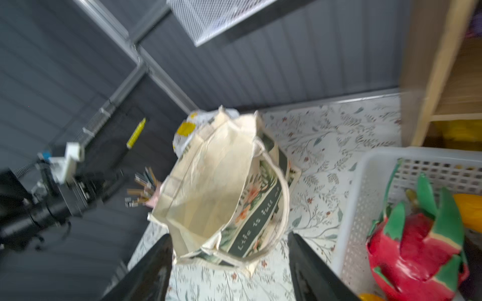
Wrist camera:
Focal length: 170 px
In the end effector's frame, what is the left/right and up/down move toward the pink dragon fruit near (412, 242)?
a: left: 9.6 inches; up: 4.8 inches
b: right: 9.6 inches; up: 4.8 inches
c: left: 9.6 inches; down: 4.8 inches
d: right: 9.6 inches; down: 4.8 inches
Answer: d
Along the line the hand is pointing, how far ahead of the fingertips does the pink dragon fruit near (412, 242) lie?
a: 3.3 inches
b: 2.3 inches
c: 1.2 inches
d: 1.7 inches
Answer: a
